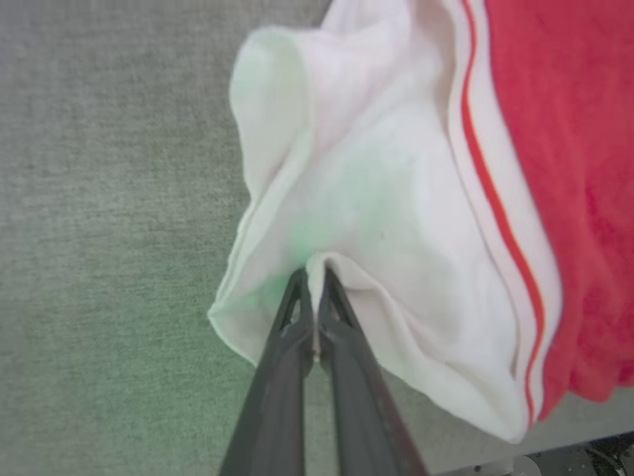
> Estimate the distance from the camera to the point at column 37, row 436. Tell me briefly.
It's 108 mm away.
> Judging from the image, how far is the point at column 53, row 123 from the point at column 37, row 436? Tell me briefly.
It's about 106 mm.
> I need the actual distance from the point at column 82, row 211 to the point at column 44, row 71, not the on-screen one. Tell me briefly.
Looks like 44 mm.
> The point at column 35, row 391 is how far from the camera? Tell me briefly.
105 mm.
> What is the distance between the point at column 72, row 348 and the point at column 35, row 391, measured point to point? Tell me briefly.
They're about 21 mm apart.
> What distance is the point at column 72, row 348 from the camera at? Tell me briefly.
Around 104 mm.
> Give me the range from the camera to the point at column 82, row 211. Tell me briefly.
I'd estimate 98 mm.
